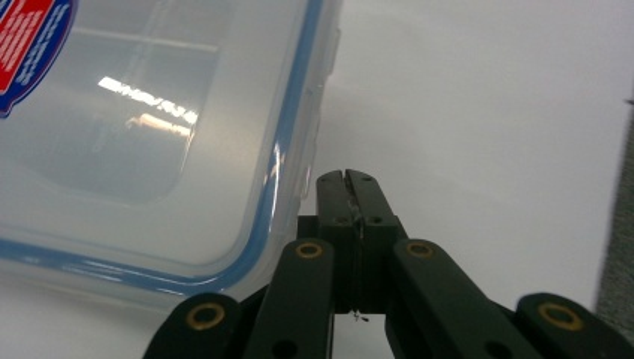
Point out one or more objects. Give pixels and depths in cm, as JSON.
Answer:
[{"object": "container", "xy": [151, 135], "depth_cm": 16.7}]

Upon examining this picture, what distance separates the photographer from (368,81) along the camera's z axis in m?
0.201

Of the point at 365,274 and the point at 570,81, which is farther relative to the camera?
the point at 570,81

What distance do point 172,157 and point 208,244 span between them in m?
0.049

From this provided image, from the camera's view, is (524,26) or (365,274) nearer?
(365,274)

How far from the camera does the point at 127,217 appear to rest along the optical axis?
0.519 ft

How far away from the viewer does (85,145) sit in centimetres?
16.8

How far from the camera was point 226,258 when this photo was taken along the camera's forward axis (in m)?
0.146

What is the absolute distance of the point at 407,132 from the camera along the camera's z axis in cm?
19.1

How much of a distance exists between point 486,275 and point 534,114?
0.338 ft

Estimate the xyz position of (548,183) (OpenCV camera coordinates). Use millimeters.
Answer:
(130, 2, 181)

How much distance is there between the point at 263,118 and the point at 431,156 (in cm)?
9.7

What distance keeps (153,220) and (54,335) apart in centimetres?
7.1

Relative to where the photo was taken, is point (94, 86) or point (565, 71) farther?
point (565, 71)

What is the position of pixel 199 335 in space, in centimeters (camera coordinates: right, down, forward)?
(-1.8, 2.5, 5.1)

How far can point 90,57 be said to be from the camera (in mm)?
180

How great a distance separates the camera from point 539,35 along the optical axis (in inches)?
8.33

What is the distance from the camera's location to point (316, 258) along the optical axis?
0.069m
